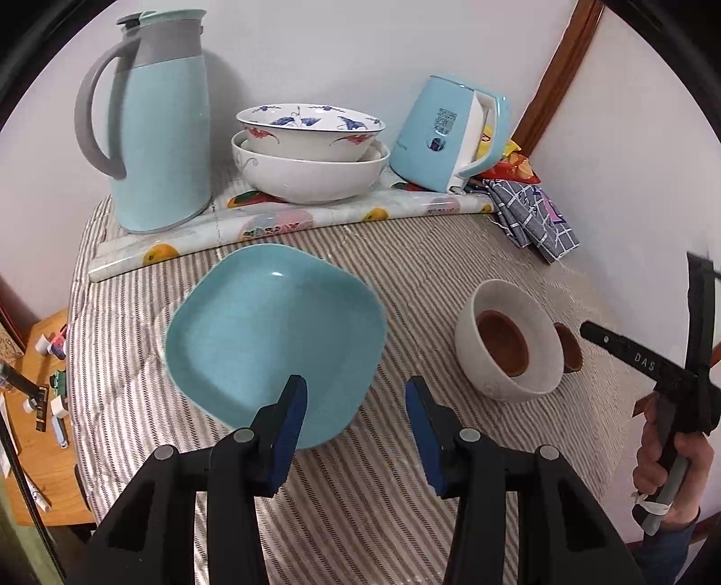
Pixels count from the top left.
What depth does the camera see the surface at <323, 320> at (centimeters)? 22.0 cm.
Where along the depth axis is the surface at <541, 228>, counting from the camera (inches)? It's about 15.5 in away.
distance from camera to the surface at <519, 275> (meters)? The depth is 0.379 m.
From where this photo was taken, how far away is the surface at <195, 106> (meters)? I'd say 0.176 m.
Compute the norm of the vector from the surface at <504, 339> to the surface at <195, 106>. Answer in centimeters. 38.3 cm or so.
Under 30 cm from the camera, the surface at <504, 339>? yep
